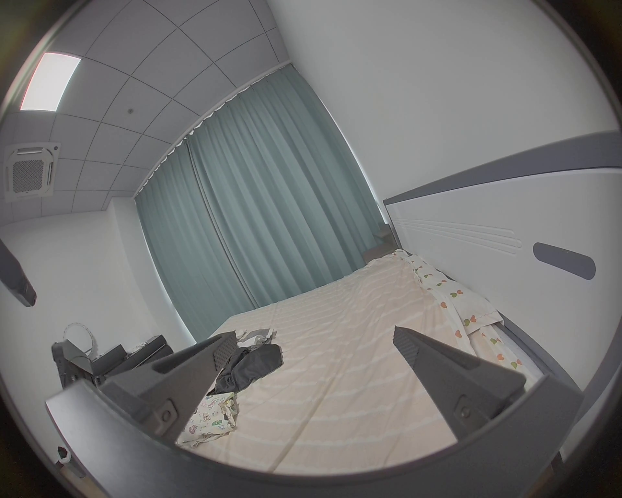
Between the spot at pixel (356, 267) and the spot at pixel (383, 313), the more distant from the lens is the spot at pixel (356, 267).
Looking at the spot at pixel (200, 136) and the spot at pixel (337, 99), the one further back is the spot at pixel (200, 136).
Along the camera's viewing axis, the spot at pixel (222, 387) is 0.564 m out.
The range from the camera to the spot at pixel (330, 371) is 0.518 m.
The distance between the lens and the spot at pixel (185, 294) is 2.150 m.
